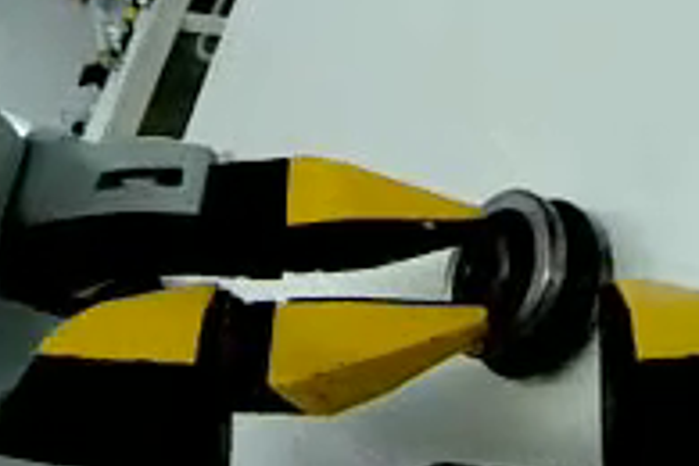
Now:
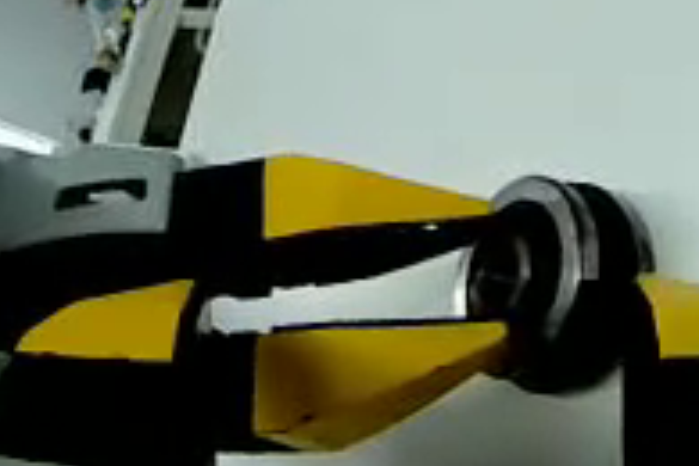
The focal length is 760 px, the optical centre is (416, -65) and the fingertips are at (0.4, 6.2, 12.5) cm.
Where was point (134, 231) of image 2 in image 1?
[170, 211]
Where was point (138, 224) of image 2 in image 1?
[174, 206]
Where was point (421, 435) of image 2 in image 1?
[403, 404]
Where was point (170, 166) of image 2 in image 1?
[205, 159]
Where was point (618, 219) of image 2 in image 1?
[585, 231]
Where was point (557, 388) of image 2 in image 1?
[524, 372]
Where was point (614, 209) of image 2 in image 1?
[583, 223]
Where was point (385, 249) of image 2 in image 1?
[388, 242]
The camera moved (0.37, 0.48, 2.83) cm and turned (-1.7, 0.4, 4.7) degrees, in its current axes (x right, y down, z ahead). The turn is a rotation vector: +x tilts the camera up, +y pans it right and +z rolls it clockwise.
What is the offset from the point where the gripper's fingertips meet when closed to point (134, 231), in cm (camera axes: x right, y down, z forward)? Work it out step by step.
Match in image 1: (170, 211)
Lens distortion: too large to triangulate
Estimated depth ≈ 14.6 cm
Right of the camera ≈ -6.0 cm
Down from the camera ≈ 6.3 cm
Offset = (right, down, depth) - fingertips = (-6.0, 6.3, 14.6) - (0.4, 6.2, 12.5) = (-6.4, 0.1, 2.1) cm
Between the fingers? no
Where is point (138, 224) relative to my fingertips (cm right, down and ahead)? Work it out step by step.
Match in image 1: (174, 206)
Lens distortion: too large to triangulate
Estimated depth ≈ 14.7 cm
Right of the camera ≈ -6.0 cm
Down from the camera ≈ 6.2 cm
Offset = (right, down, depth) - fingertips = (-6.0, 6.2, 14.7) - (0.4, 6.2, 12.5) = (-6.4, 0.0, 2.2) cm
Between the fingers? no
